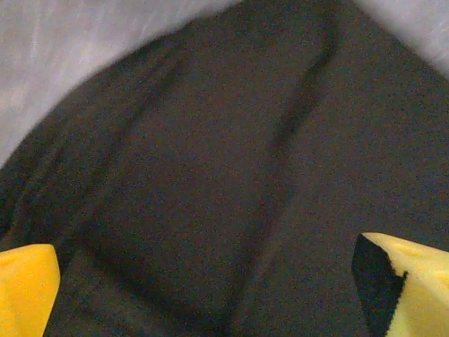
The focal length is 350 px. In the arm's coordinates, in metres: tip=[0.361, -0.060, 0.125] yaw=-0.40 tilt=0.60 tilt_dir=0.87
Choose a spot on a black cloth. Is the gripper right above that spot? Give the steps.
Black cloth: at (202, 185)
Going straight down, the gripper lands at: (167, 206)
Gap right in the image ≈ 0.021 m
Gap up in the image ≈ 0.012 m
Image right, in the arm's axes = (cos(yaw), sin(yaw)) = (cos(-0.40), sin(-0.40)) = (0.921, -0.389)
Image up, in the arm's axes = (-sin(yaw), cos(yaw)) = (0.389, 0.921)
Move = gap right × image right + gap up × image up = 0.021 × (0.921, -0.389) + 0.012 × (0.389, 0.921) = (0.024, 0.003) m
Goal = tip + move = (0.361, -0.060) + (0.024, 0.003) = (0.385, -0.057) m
Length of the move = √(0.024² + 0.003²) = 0.024 m
Lined up (within 0.02 m)? 0.024 ≥ 0.02, so no
